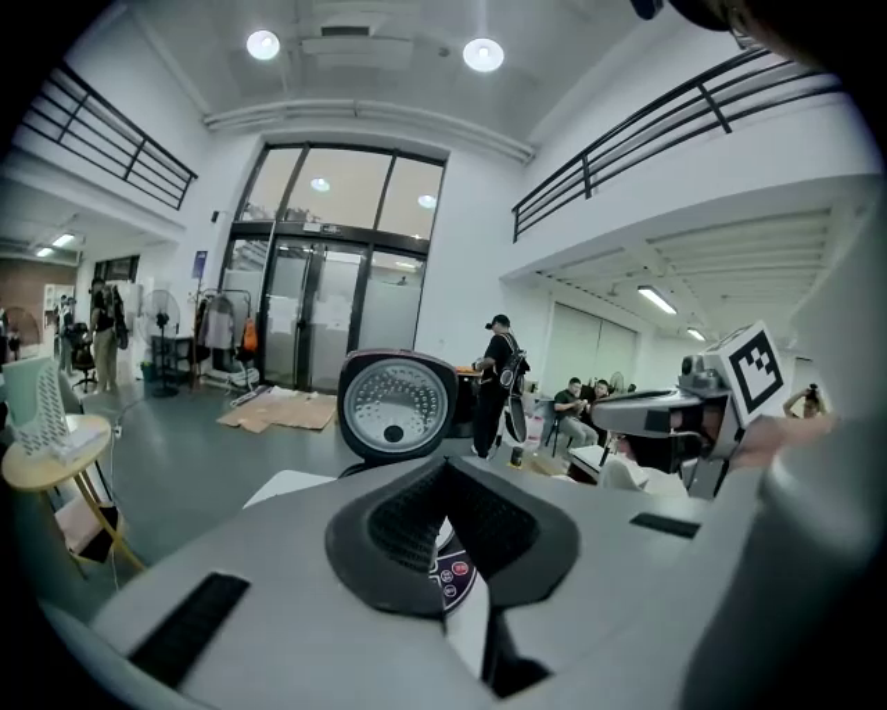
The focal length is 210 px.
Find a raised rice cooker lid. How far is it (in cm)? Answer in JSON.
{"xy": [397, 404], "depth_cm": 45.8}
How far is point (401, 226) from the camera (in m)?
3.042
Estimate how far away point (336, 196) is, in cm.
271.6
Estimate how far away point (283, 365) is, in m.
2.860
